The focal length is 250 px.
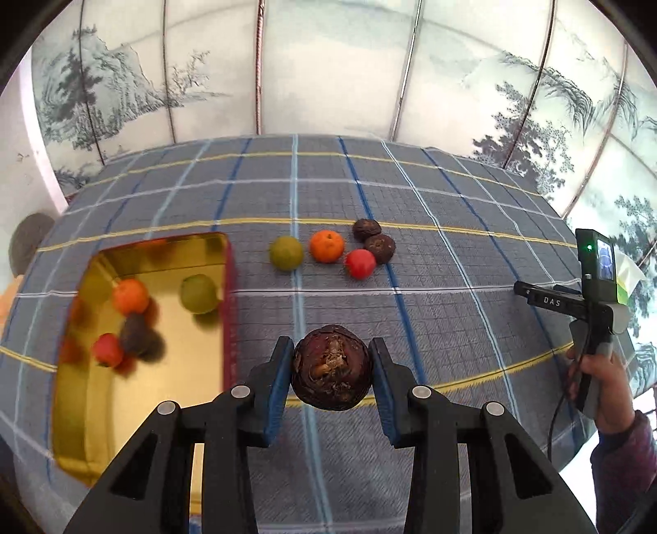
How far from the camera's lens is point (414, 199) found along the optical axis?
38.4 centimetres

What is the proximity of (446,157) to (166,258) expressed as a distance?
0.636m

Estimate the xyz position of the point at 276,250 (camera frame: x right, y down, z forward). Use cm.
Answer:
(-5.2, -2.7, 24.3)

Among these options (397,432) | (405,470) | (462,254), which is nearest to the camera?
(397,432)

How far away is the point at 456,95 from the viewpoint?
63.6cm

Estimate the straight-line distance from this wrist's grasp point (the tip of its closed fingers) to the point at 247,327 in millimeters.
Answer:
115

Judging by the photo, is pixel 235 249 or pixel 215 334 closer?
pixel 215 334

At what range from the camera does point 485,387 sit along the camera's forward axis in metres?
0.196

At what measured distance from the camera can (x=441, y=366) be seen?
8.27 inches

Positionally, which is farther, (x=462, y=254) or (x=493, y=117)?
(x=493, y=117)

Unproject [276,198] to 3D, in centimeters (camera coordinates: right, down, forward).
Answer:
(-7.5, -11.4, 34.4)

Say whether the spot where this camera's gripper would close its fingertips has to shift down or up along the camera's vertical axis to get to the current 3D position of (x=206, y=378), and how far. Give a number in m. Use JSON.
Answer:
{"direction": "down", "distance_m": 0.050}

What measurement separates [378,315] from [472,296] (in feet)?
0.415

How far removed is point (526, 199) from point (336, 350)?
69.2 centimetres

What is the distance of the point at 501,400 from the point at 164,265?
0.384 meters

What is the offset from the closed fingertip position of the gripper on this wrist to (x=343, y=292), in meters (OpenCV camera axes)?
(0.014, -0.020, 0.123)

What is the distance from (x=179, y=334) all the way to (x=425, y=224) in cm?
33.9

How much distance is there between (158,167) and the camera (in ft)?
1.318

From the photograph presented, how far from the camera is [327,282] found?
259 millimetres

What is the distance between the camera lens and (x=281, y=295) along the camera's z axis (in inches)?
9.61

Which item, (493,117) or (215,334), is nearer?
(215,334)

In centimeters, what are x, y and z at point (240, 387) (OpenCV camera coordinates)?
(-3.0, 3.7, 7.6)

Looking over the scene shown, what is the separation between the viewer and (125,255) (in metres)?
0.209

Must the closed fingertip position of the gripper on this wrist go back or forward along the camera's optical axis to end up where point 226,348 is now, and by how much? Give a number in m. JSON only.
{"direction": "forward", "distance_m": 0.029}

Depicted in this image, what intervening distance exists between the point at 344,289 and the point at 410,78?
83.6cm

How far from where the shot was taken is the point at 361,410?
0.595ft

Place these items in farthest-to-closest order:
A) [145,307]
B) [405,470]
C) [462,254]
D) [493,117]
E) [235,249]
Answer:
[493,117] → [462,254] → [235,249] → [145,307] → [405,470]
